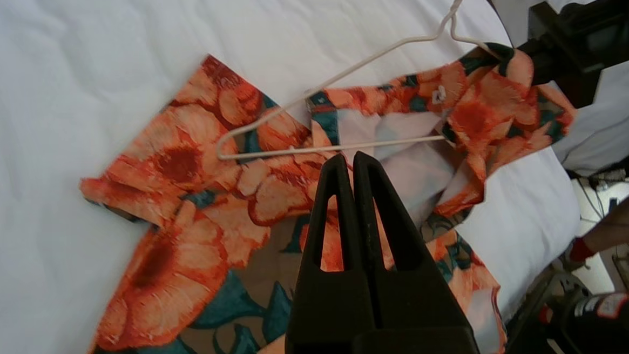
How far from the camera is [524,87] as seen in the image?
0.301 meters

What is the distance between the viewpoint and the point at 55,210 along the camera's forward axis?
0.787 ft

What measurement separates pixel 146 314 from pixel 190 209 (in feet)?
0.256

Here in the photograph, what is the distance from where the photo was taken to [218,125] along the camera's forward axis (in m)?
0.311

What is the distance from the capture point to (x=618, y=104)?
98.3 cm

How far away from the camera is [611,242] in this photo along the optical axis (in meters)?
1.274

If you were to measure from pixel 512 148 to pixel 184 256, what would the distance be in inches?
12.51

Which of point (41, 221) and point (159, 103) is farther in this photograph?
point (159, 103)

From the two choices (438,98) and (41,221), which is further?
(438,98)

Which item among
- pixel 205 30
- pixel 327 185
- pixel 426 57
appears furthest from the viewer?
pixel 426 57

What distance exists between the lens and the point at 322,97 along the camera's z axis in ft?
1.161

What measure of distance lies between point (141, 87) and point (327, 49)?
208 millimetres

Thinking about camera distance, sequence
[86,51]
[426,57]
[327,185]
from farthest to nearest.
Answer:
[426,57] → [86,51] → [327,185]

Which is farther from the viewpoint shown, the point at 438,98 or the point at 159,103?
the point at 438,98

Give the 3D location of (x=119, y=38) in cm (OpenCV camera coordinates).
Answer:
(-16.2, -11.5, 29.2)

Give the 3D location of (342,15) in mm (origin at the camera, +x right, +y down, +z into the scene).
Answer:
(34, -198, 431)

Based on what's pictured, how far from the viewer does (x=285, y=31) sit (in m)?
0.381

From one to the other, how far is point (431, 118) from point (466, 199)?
0.093 meters

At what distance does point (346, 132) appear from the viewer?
34.9 cm

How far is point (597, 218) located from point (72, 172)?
2004 millimetres

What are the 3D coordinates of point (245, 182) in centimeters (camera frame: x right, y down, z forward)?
(-5.6, 0.4, 28.8)

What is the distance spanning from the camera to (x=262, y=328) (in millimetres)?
258

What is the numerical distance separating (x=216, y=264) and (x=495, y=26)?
631 mm
